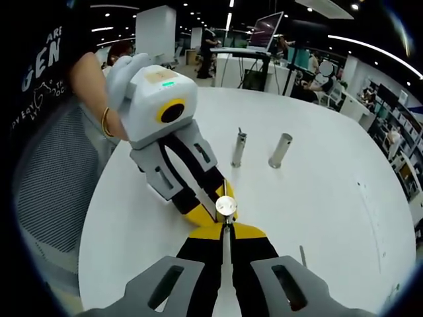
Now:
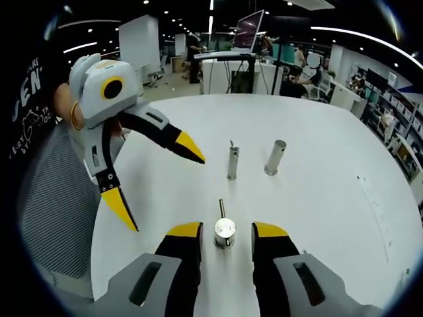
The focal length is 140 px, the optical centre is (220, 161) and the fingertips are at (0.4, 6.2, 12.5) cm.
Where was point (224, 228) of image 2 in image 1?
[224, 206]
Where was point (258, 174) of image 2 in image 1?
[262, 165]
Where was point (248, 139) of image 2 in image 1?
[255, 132]
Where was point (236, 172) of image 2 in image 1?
[240, 159]
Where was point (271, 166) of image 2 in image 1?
[276, 159]
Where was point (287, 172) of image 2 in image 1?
[290, 166]
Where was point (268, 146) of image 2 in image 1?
[274, 142]
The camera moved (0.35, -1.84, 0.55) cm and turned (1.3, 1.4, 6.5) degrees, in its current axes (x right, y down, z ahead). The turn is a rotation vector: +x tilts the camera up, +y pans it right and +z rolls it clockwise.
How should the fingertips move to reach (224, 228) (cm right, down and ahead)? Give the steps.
In image 1: (224, 206)
Lens distortion: too large to triangulate
Depth ≈ 11.4 cm
Right of the camera ≈ 0.3 cm
Down from the camera ≈ 6.0 cm
From the fingertips = (right, down, depth) - fingertips = (0.3, 6.0, 11.4) - (0.4, 6.2, 12.5) = (-0.1, -0.2, -1.1) cm
If I closed now, would that point be between the fingertips? yes
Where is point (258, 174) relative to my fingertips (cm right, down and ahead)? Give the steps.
In image 1: (262, 165)
Lens distortion: too large to triangulate
Depth ≈ 24.0 cm
Right of the camera ≈ 6.8 cm
Down from the camera ≈ 2.2 cm
From the fingertips = (right, down, depth) - fingertips = (6.8, 2.2, 24.0) - (0.4, 6.2, 12.5) = (6.4, -4.0, 11.5) cm
If I closed now, would that point be between the fingertips? no
